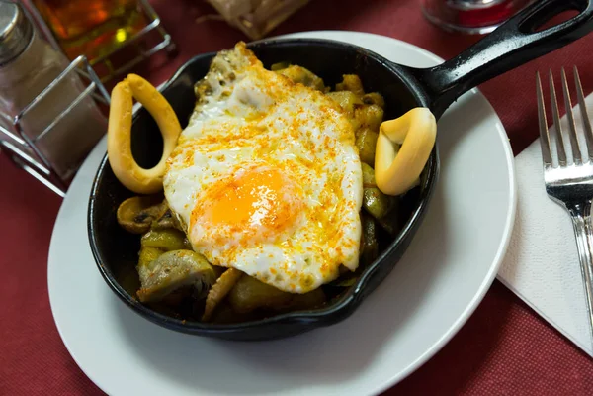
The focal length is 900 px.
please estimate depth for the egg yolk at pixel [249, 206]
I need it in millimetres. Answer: Around 405 millimetres
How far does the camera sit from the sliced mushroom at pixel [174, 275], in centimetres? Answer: Around 39.4 centimetres
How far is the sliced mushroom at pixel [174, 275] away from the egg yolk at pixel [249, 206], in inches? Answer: Around 1.8 inches
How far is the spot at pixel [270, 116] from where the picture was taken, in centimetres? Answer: Around 44.4 centimetres
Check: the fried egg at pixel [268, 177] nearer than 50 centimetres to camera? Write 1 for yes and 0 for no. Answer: 1
